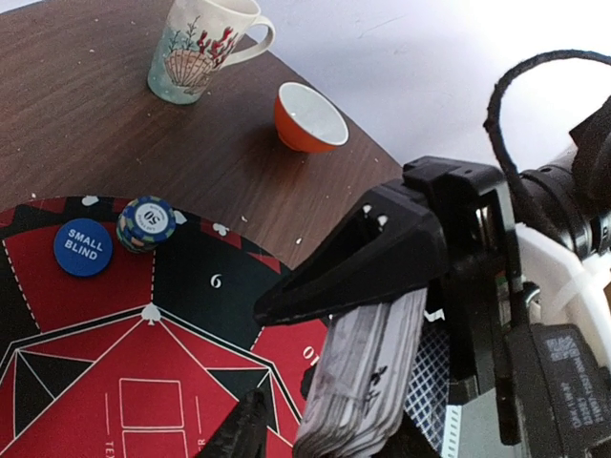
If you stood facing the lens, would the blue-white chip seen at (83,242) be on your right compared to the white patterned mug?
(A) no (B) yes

(B) yes

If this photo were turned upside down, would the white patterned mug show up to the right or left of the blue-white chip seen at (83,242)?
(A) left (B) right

(A) left

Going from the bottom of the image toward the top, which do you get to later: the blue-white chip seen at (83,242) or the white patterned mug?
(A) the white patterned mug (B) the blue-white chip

(A) the white patterned mug

